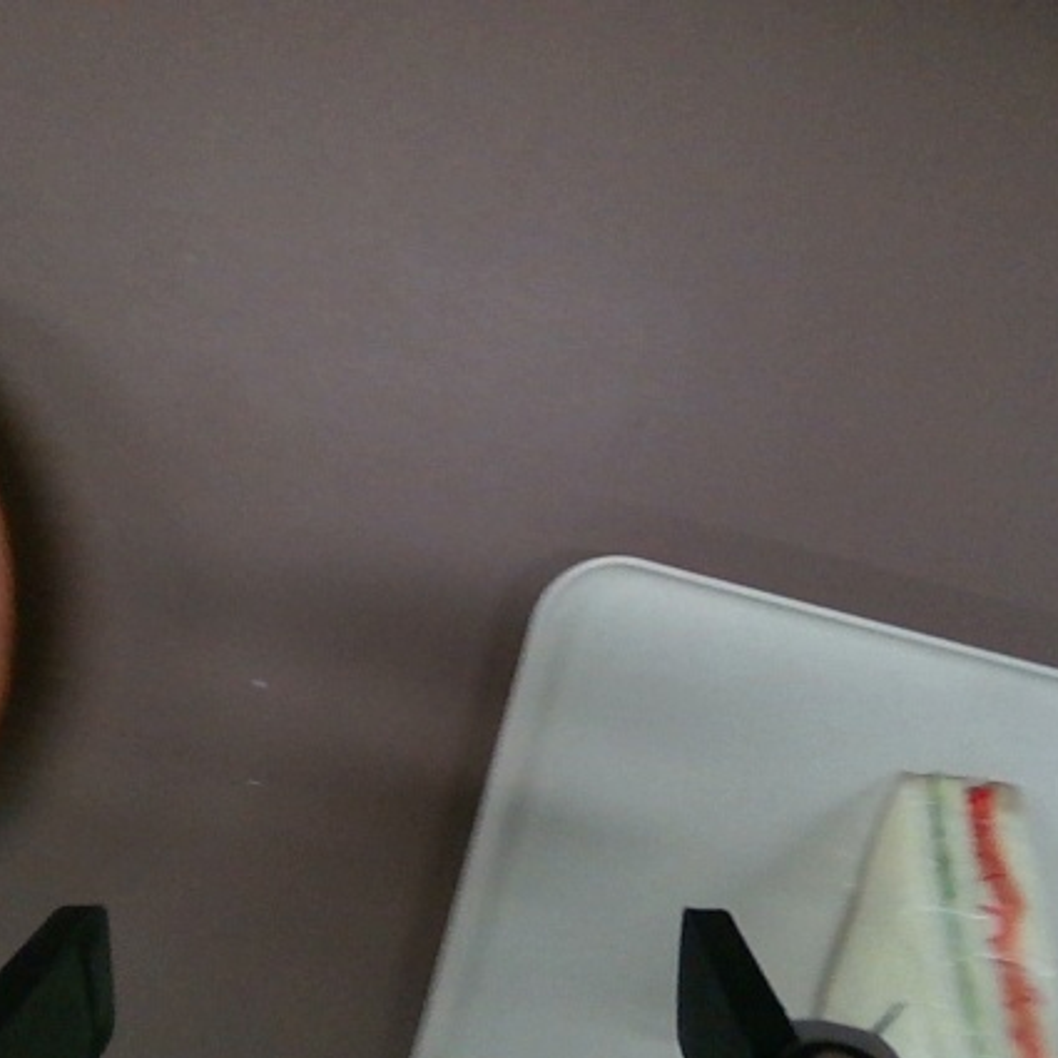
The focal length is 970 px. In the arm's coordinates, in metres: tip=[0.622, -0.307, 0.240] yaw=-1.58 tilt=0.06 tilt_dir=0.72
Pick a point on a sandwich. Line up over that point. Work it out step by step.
Sandwich: pixel (954, 932)
Going straight down, the gripper lands at: (464, 667)
Gap right in the image ≈ 0.176 m
Gap up in the image ≈ -0.084 m
Image right, in the arm's axes = (cos(yaw), sin(yaw)) = (cos(-1.58), sin(-1.58)) = (-0.009, -1.000)
Image up, in the arm's axes = (-sin(yaw), cos(yaw)) = (1.000, -0.009)
Move = gap right × image right + gap up × image up = 0.176 × (-0.009, -1.000) + (-0.084) × (1.000, -0.009) = (-0.086, -0.175) m
Goal = tip + move = (0.622, -0.307) + (-0.086, -0.175) = (0.536, -0.482) m
Length of the move = √((-0.086)² + (-0.175)²) = 0.195 m
Lined up before moving (within 0.02 m)? 0.195 ≥ 0.02, so no
